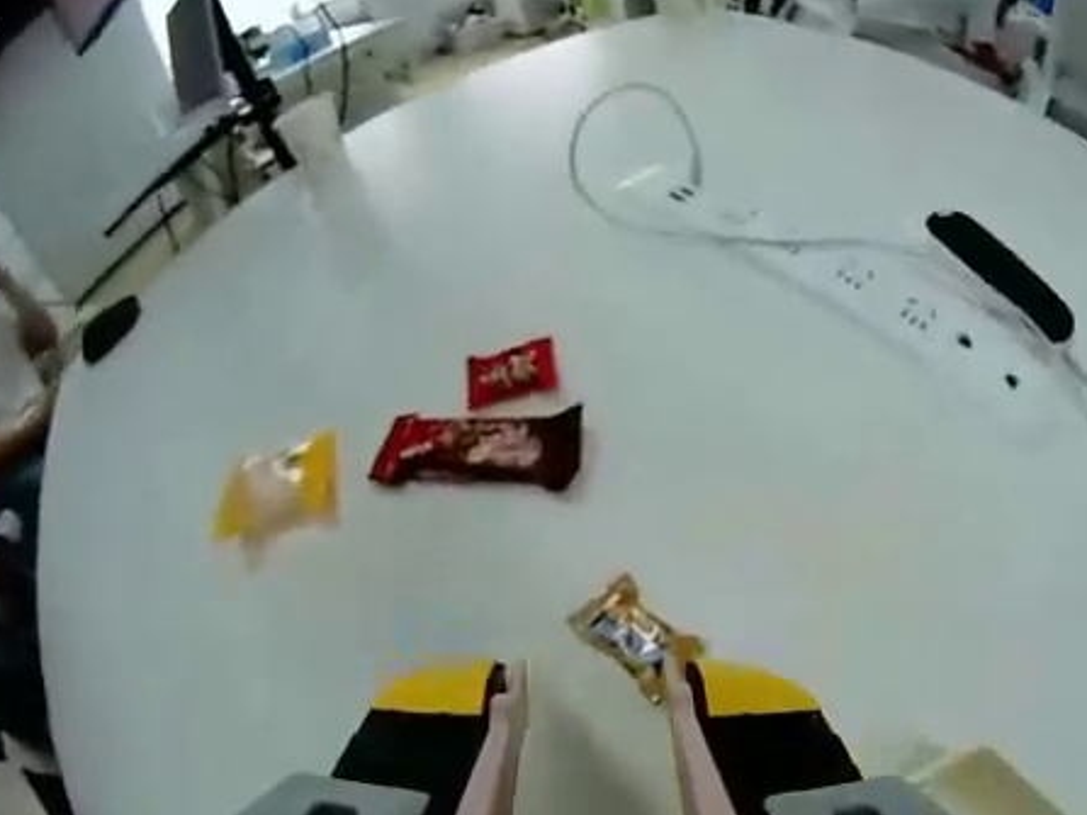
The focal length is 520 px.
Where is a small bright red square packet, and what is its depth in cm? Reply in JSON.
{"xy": [514, 375], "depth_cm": 22.9}
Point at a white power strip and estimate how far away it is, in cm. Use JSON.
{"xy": [879, 300], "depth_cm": 23.9}
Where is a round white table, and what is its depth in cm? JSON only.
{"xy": [832, 480], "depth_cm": 18.9}
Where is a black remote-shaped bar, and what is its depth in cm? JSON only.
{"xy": [998, 276], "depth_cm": 22.2}
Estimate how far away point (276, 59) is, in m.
1.485
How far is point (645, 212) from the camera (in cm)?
30.8
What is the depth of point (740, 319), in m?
0.244
